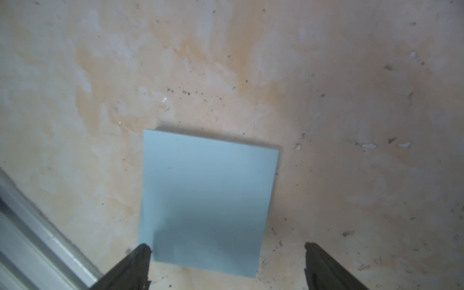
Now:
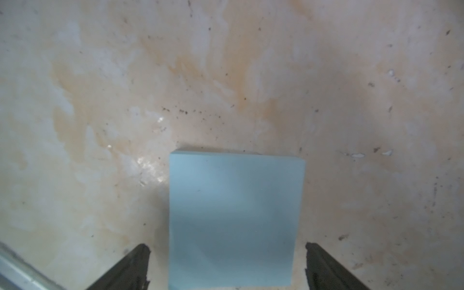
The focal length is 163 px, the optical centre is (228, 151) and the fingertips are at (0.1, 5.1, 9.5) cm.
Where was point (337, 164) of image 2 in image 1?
[343, 154]
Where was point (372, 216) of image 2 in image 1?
[383, 214]
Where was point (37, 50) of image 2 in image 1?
[65, 36]
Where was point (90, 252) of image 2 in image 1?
[100, 219]
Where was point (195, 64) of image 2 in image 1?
[199, 46]
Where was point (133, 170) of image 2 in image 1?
[139, 146]
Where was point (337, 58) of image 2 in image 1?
[348, 39]
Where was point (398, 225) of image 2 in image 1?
[415, 227]
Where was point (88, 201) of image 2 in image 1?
[100, 172]
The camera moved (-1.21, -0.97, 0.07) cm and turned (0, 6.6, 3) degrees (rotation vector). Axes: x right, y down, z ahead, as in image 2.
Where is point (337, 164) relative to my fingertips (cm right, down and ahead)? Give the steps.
In image 1: (343, 154)
Lens distortion: small
Without the rotation = (343, 154) rotated by (0, -6.6, -3) degrees = (317, 149)
Shift in x = 317 - 337 = -20 px
Pixels from centre = 317 - 228 = 89 px
Depth = (focal length * move right - pixels from centre * move ahead) / shift = (163 * (-1.21) - 89 * 0.07) / (-20) = (-197.23 - 6.23) / (-20) = -203.46 / (-20) = 10.2 cm
Right of the camera = (x - centre x) * depth / focal length = (337 - 228) * 10.2 / 163 = 6.8 cm
Down from the camera = (y - centre y) * depth / focal length = (164 - 151) * 10.2 / 163 = 0.8 cm
Offset = (right, down, depth) - fingertips = (6.8, 0.8, 10.2) - (0.1, 5.1, 9.5) = (6.7, -4.3, 0.7) cm
Between the fingers? no
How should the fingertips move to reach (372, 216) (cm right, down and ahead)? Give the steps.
In image 1: (383, 214)
Lens distortion: small
Without the rotation = (383, 214) rotated by (0, -6.6, -3) degrees = (353, 201)
Shift in x = 353 - 372 = -19 px
Pixels from centre = 353 - 228 = 125 px
Depth = (focal length * move right - pixels from centre * move ahead) / shift = (163 * (-1.21) - 125 * 0.07) / (-19) = (-197.23 - 8.75) / (-19) = -205.98 / (-19) = 10.8 cm
Right of the camera ~ 9.6 cm
Down from the camera ~ 4.0 cm
Offset = (right, down, depth) - fingertips = (9.6, 4.0, 10.8) - (0.1, 5.1, 9.5) = (9.5, -1.1, 1.3) cm
Between the fingers? no
